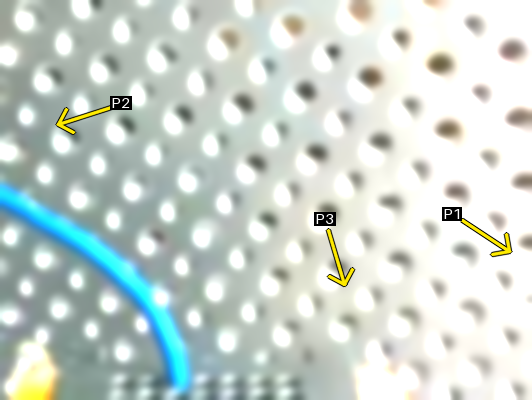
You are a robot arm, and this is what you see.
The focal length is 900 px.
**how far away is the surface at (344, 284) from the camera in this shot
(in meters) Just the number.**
0.303

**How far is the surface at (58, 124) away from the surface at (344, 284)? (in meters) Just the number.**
0.109

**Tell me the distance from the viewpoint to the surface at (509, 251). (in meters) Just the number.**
0.291

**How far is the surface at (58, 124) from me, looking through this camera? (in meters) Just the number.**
0.299

